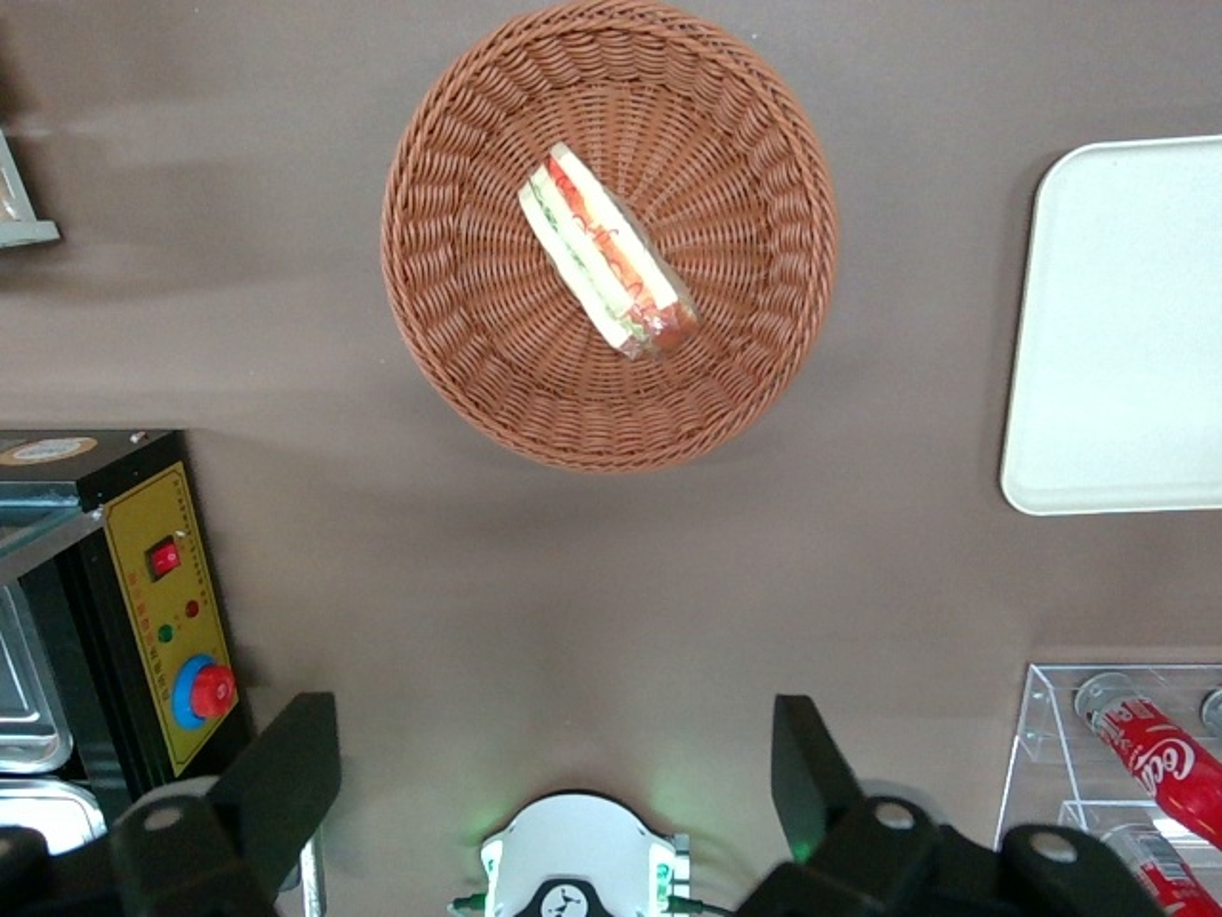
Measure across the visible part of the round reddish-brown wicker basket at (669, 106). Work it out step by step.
True size: about 28.8 cm
Opposite edges: (382, 235), (835, 235)
Apparent size = 835 - 382 = 453 px
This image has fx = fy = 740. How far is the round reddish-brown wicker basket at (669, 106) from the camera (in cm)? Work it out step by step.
Distance from the camera = focal length * true size / apparent size = 740 * 28.8 / 453 = 47.0 cm
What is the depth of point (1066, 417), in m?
0.550
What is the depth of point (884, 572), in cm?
60.4
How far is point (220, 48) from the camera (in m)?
0.490
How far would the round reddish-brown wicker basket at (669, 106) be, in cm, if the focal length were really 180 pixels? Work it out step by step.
Distance from the camera = focal length * true size / apparent size = 180 * 28.8 / 453 = 11.4 cm
